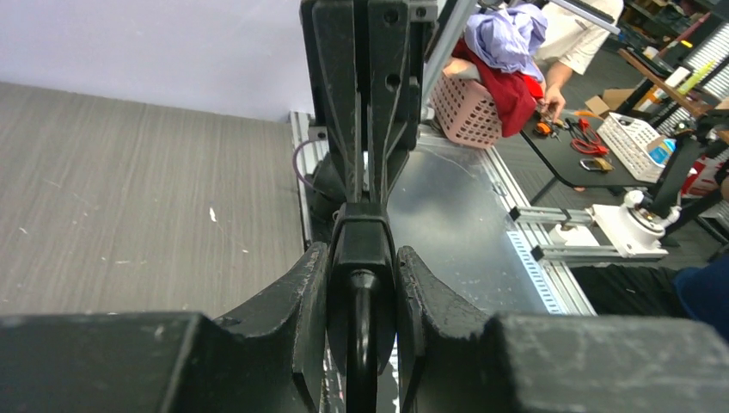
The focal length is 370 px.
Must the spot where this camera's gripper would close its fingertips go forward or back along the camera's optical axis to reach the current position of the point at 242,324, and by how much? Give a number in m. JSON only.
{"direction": "back", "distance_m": 0.078}

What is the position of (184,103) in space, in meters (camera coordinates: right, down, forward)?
(-0.386, -0.226, 0.793)

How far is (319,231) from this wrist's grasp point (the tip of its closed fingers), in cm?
52.9

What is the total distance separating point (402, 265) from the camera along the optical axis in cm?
11.7

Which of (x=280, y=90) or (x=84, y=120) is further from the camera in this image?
(x=280, y=90)

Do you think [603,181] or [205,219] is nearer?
[205,219]

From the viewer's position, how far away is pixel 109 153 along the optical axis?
2.111ft

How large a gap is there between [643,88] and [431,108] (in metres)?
2.638

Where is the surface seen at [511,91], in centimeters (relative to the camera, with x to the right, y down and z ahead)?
(34.3, -27.3, 86.3)

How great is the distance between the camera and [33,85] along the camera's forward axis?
698mm

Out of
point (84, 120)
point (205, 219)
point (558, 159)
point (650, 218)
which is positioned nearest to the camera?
point (205, 219)

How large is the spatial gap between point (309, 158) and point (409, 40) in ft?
1.959

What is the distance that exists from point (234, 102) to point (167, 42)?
0.556 feet

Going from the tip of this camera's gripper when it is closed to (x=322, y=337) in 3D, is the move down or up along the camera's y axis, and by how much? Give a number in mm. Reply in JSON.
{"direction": "down", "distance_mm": 21}

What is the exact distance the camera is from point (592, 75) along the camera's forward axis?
4.357 m

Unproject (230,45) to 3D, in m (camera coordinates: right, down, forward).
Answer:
(-0.260, -0.320, 0.722)

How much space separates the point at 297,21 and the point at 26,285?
60.1cm

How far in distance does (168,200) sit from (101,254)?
131mm

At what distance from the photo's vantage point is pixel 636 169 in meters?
1.309

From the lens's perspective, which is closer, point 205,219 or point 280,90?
point 205,219

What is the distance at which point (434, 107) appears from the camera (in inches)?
40.30

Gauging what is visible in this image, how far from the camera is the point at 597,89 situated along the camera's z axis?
409.0 centimetres

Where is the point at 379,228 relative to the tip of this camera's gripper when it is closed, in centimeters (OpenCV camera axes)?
(0.8, -1.1, -1.1)

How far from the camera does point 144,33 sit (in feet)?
2.218

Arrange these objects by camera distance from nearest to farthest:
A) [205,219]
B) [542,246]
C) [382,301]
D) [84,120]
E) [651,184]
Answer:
1. [382,301]
2. [205,219]
3. [84,120]
4. [542,246]
5. [651,184]

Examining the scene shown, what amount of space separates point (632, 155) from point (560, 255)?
0.790 m

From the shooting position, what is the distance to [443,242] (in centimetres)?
76.0
